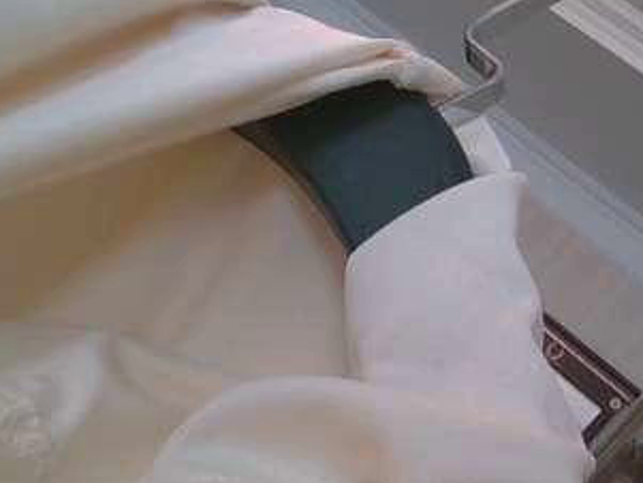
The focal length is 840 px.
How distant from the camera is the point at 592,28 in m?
2.775

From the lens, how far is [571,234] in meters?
3.572

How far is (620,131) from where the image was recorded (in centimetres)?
309.1

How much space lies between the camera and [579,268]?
11.488 feet

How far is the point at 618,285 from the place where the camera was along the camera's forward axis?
3438mm

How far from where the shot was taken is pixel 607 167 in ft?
11.053

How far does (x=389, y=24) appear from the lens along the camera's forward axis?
3.952 meters
